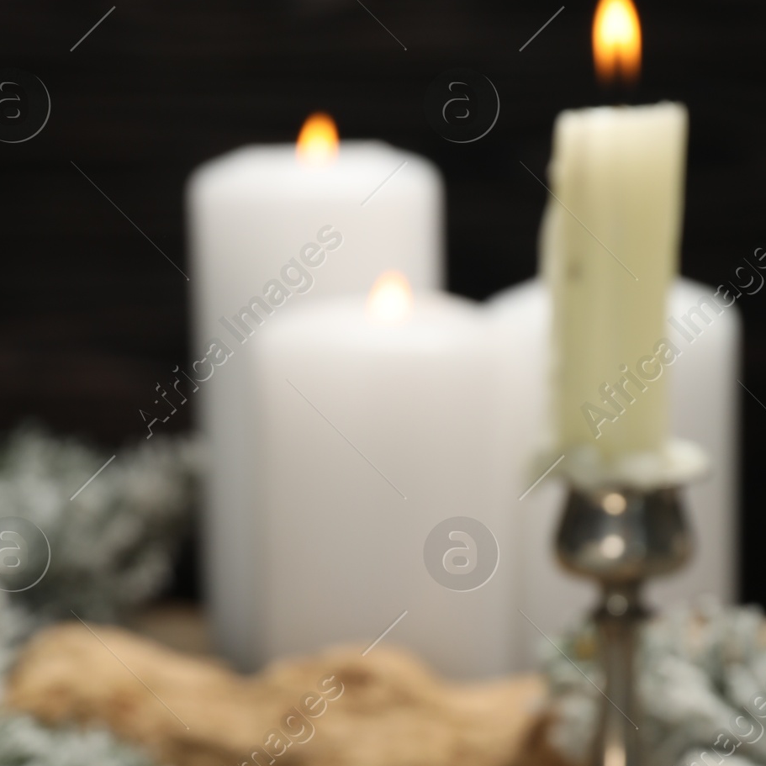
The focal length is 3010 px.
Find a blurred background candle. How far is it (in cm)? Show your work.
Pixel: (271, 279)
Endpoints: (214, 642), (331, 121)
Apparent size = sqrt((331 - 214)^2 + (642 - 121)^2) = 534 px
Physical size ≈ 13.7 cm
Distance = focal length * physical size / apparent size = 3010 * 13.7 / 534 = 77.2 cm
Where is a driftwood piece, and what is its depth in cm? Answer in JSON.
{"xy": [321, 749], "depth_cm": 64.8}
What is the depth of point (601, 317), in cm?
57.7
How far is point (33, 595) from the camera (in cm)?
78.8
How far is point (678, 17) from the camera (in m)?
0.802
